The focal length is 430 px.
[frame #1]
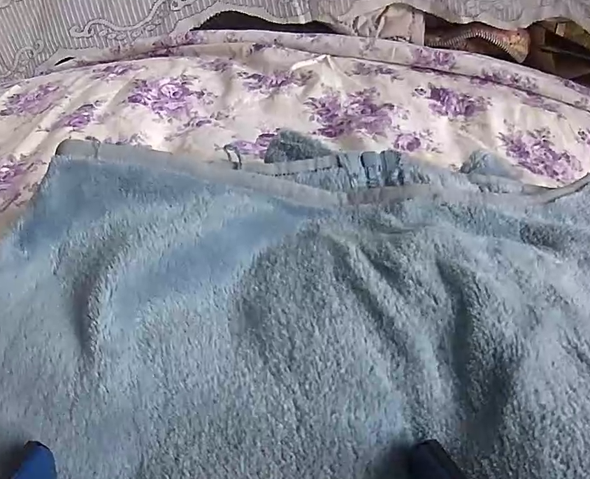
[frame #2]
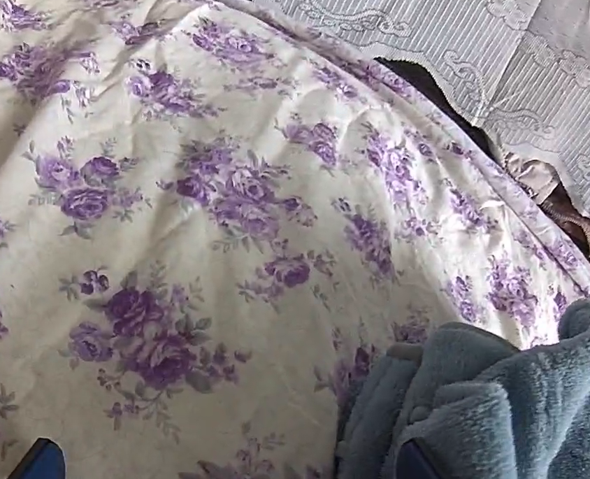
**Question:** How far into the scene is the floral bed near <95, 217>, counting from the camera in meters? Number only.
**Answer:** 0.168

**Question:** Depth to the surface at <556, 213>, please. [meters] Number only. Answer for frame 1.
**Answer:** 0.190

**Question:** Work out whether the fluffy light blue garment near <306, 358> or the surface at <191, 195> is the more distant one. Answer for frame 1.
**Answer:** surface at <191, 195>

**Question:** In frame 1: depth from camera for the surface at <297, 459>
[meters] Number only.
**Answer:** 0.099

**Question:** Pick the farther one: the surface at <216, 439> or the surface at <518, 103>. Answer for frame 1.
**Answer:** surface at <518, 103>

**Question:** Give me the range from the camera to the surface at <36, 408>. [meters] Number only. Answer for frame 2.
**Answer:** 0.107

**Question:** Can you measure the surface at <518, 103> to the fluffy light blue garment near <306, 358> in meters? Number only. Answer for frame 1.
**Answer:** 0.353

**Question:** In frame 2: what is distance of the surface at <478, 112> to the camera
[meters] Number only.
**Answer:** 0.519

